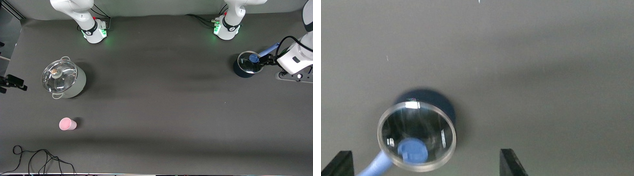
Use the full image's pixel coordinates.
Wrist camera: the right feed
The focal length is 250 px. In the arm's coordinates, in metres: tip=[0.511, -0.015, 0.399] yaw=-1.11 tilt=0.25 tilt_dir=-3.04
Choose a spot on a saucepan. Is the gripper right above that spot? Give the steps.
Saucepan: pixel (417, 132)
Going straight down, the gripper lands at: (454, 40)
Error right in the image ≈ -0.076 m
Error up in the image ≈ -0.182 m
Image right, in the arm's axes = (cos(yaw), sin(yaw)) = (cos(-1.11), sin(-1.11)) = (0.445, -0.896)
Image up, in the arm's axes = (-sin(yaw), cos(yaw)) = (0.896, 0.445)
Move = error right × image right + error up × image up = -0.076 × (0.445, -0.896) + (-0.182) × (0.896, 0.445) = (-0.197, -0.013) m
Goal = tip + move = (0.511, -0.015) + (-0.197, -0.013) = (0.314, -0.028) m
Distance to move = √((-0.197)² + (-0.013)²) = 0.197 m
Lined up (within 0.02 m)? 0.197 ≥ 0.02, so no
